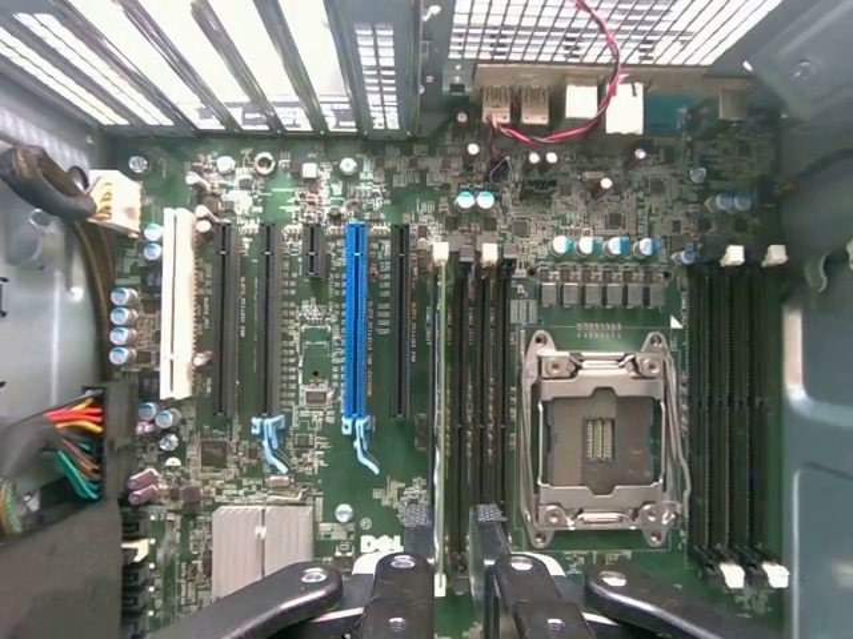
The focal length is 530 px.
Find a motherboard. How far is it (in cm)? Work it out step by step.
Pixel: (375, 336)
Opposite edges: (138, 391), (770, 371)
Apparent size = √((770 − 138)² + (391 − 371)²) = 632 px
Actual size ≈ 30.7 cm
Distance = focal length × actual size ÷ apparent size = 530 × 30.7 ÷ 632 = 25.7 cm
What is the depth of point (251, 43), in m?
0.17
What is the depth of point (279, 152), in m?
0.26
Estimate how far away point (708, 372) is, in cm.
25.8
